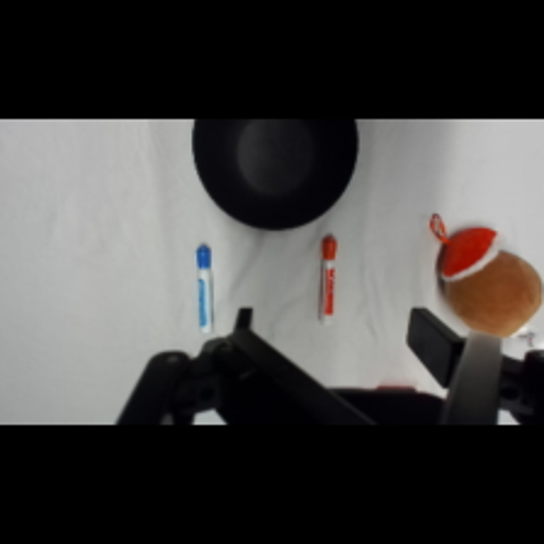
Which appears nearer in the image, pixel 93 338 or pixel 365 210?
pixel 365 210

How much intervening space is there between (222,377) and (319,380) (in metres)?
0.372

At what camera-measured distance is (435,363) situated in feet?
0.407

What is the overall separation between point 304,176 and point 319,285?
0.146 meters

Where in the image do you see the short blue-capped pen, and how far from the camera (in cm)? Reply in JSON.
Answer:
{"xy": [205, 287], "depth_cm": 40.2}

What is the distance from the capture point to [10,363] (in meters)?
0.441

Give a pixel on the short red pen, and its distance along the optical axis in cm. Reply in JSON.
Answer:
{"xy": [326, 278], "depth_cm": 39.2}

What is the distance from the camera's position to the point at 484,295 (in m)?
0.357

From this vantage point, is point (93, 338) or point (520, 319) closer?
point (520, 319)

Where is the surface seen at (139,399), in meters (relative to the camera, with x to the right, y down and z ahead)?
(-0.037, 0.035, 0.082)

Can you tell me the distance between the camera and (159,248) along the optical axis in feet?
1.303

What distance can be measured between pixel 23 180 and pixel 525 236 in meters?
0.661

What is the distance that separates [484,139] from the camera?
1.190 feet

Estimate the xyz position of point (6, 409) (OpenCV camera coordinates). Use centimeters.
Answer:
(-41.8, 21.0, 46.0)

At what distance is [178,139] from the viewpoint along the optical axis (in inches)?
14.29

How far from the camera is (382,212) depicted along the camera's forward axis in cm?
38.5

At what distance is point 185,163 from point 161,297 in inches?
7.25

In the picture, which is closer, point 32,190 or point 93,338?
point 32,190

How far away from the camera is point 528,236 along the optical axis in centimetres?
39.3
